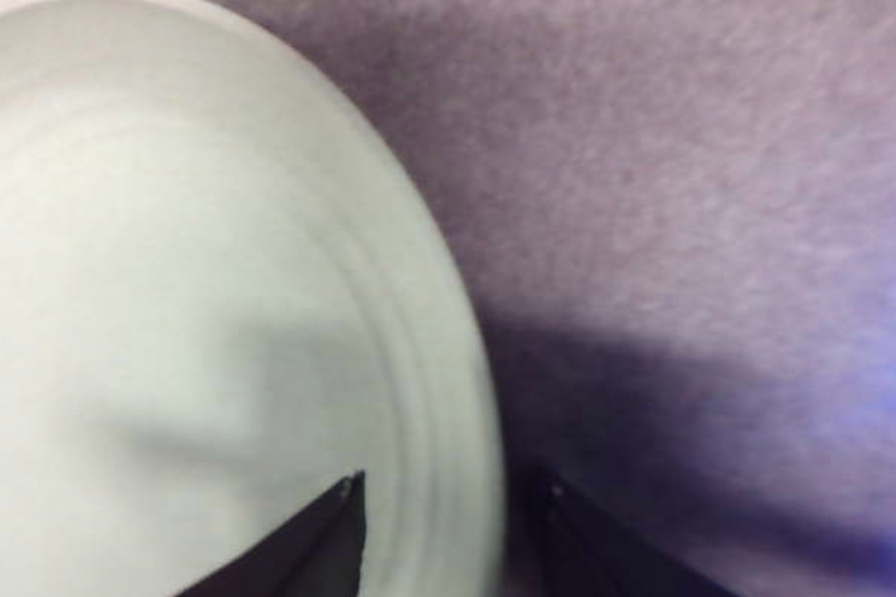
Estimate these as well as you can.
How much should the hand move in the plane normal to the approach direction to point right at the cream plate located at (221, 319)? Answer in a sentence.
It's 4.9 cm left and 2.9 cm up in the gripper's frame.
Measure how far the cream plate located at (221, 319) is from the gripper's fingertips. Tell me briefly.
6.1 cm in a straight line.
